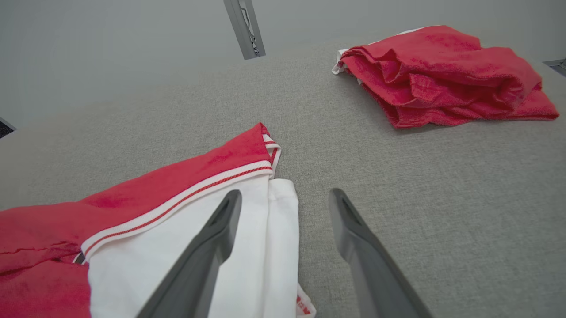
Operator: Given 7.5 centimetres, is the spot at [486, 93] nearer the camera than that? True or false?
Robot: false
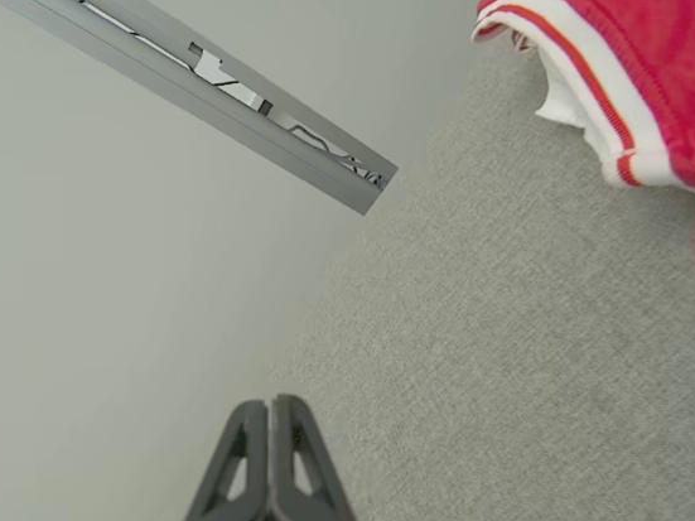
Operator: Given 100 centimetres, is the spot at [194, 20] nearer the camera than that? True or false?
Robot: true
